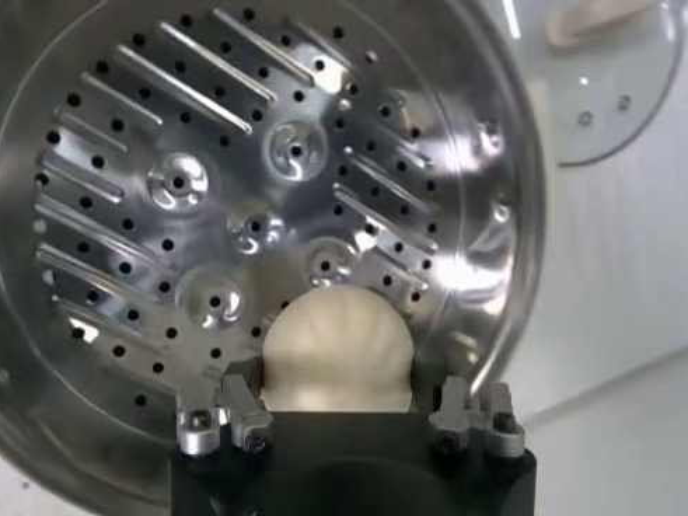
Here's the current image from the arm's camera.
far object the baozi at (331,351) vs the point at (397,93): point at (397,93)
